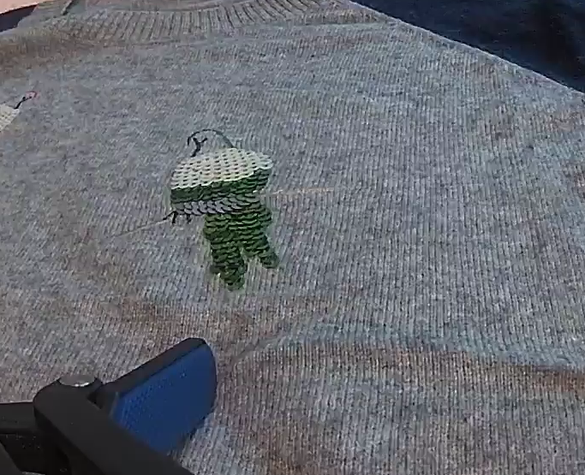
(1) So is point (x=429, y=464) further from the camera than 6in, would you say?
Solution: no
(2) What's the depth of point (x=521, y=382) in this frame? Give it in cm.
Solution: 13.3cm from the camera.
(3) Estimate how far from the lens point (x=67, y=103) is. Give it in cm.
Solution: Maybe 26.0cm.
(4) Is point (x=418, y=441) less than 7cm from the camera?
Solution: no
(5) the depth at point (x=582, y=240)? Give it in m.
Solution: I'd say 0.162m.
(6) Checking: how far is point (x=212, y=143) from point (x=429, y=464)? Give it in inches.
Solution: It's about 5.5in.
